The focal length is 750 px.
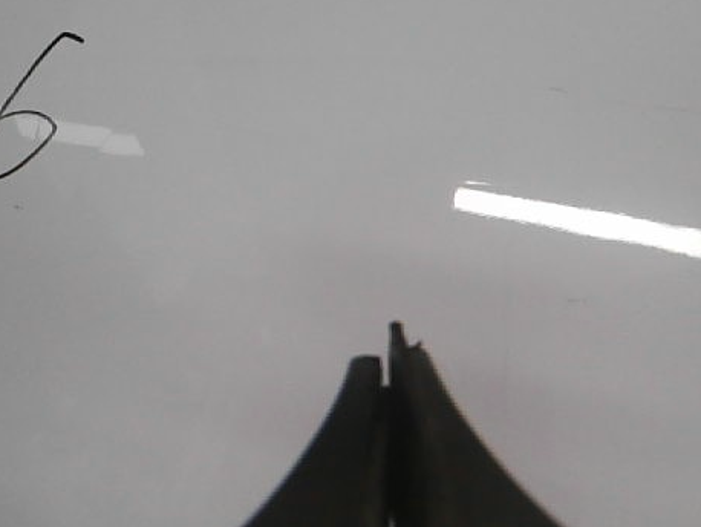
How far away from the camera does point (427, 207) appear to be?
0.373 m

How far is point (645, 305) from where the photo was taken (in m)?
0.354

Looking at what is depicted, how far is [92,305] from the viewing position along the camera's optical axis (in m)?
0.415

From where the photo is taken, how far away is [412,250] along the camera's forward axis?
0.376m

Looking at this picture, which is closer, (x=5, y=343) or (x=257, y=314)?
(x=257, y=314)

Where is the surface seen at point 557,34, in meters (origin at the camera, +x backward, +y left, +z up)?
(-0.353, -0.100, 0.110)

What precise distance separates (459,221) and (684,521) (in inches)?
6.76

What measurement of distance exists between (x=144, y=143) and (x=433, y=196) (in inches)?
6.23

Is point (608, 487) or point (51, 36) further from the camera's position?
point (51, 36)

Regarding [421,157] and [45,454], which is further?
[45,454]

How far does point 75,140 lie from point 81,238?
0.053 meters

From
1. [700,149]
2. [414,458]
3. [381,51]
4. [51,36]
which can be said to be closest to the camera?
[414,458]

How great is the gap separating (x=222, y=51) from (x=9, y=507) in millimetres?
271

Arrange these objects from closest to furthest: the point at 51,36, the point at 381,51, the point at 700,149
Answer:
the point at 700,149 < the point at 381,51 < the point at 51,36

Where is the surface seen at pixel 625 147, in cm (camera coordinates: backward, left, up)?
(-35.1, -13.0, 5.5)

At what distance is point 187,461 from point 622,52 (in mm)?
299

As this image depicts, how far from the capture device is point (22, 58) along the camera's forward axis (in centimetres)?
41.8

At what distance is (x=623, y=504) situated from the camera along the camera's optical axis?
0.360 metres

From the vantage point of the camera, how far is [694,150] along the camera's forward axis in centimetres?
34.4

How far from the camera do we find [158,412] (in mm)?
409

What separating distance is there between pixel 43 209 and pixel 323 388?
0.182 meters

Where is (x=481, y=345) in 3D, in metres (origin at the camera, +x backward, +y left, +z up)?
(-0.371, -0.064, -0.040)

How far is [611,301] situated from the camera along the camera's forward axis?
357 millimetres
